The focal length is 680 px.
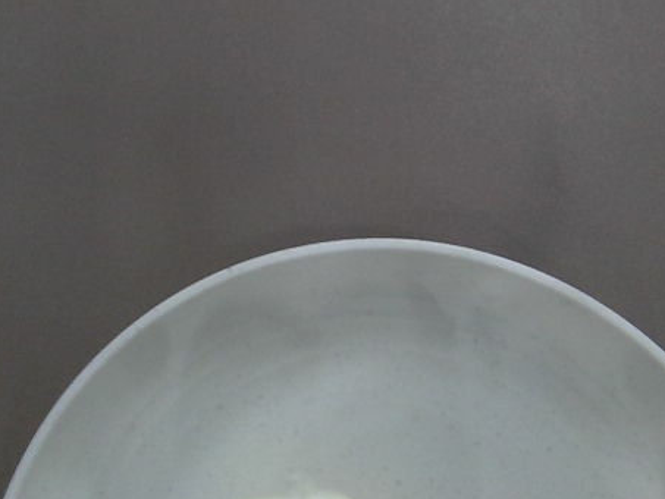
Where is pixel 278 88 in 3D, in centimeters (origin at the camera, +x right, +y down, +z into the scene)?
(-1.7, -5.1, 21.7)

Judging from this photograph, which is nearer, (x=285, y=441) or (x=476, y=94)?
(x=285, y=441)

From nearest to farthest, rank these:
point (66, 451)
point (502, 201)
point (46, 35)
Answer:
1. point (66, 451)
2. point (502, 201)
3. point (46, 35)

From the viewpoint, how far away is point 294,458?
0.19m

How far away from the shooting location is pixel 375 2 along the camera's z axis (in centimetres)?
22.1

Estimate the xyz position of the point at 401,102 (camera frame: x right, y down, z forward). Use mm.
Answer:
(21, -46, 213)

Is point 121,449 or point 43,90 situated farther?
point 43,90

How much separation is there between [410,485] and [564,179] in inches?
3.94

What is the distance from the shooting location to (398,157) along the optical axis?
21.0 centimetres

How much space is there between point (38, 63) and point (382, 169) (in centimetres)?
11.9

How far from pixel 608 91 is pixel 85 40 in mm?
167

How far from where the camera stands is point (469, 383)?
0.619 ft

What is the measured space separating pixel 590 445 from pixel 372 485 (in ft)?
0.20

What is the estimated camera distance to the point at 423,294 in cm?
18.5

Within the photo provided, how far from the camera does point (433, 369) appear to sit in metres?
0.19

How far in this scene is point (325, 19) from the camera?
8.69 inches

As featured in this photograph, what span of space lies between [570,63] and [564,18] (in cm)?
1.5

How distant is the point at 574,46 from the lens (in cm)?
21.3

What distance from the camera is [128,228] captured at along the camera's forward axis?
0.21m

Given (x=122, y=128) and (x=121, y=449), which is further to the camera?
(x=122, y=128)

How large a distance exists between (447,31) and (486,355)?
102 millimetres

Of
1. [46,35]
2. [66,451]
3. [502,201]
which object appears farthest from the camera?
[46,35]

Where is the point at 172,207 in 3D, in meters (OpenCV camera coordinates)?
(-0.050, -0.013, 0.211)
